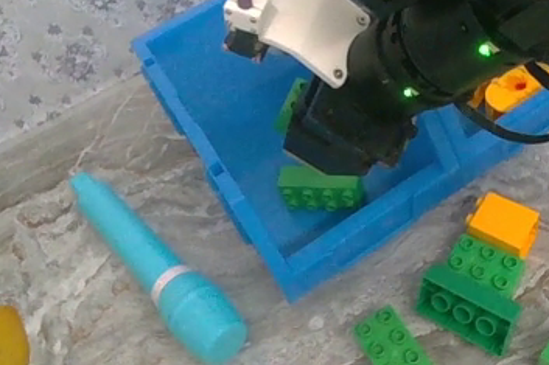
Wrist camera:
Q: Determine whether the orange lego at <500, 222> is wider than 73mm.
A: No
Q: What's the depth to the blue tray?
A: 572mm
Q: Give the depth of the orange lego at <500, 222> relative to the camera.
A: 424mm
Q: How far from the orange lego at <500, 222> is the blue tray at <223, 100>?
A: 276mm
